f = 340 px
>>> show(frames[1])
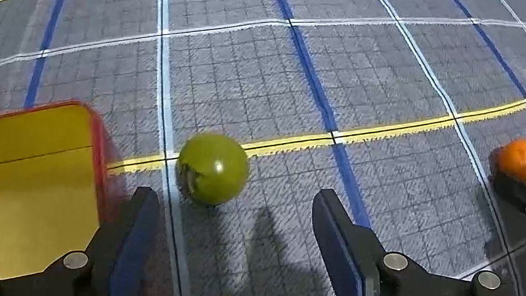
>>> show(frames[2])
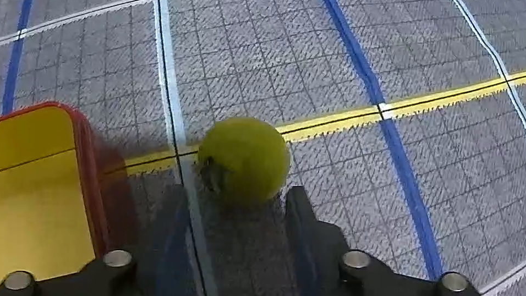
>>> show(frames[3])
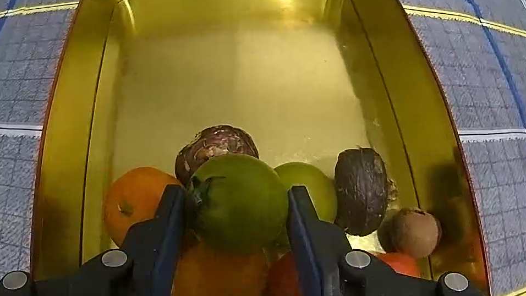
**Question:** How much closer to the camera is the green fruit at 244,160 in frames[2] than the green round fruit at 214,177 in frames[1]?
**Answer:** 4.0 cm

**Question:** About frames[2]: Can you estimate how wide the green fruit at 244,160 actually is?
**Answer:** around 3.6 cm

